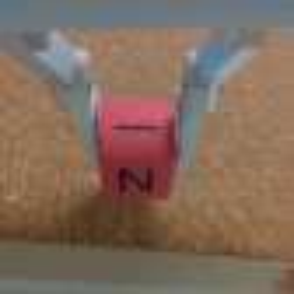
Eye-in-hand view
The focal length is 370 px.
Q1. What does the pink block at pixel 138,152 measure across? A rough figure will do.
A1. 4 cm.

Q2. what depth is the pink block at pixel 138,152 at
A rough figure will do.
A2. 19 cm.

